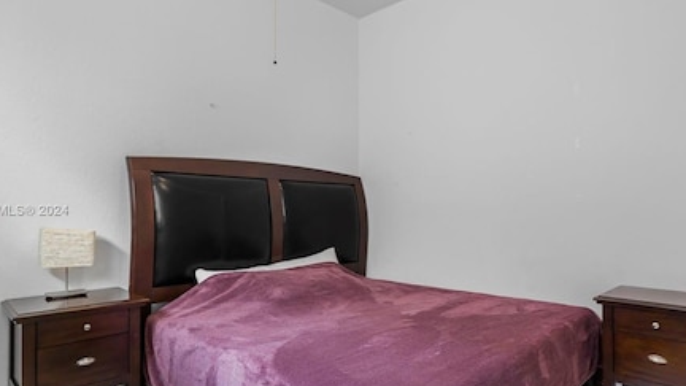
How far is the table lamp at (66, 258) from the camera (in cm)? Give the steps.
Edges: (67, 229), (67, 299)
Physical size ≈ 35.7 cm
Size in the image = 299 - 229 = 70 px
Focal length ≈ 430 px
Distance from the camera = focal length * physical size / size in the image = 430 * 35.7 / 70 = 219.3 cm
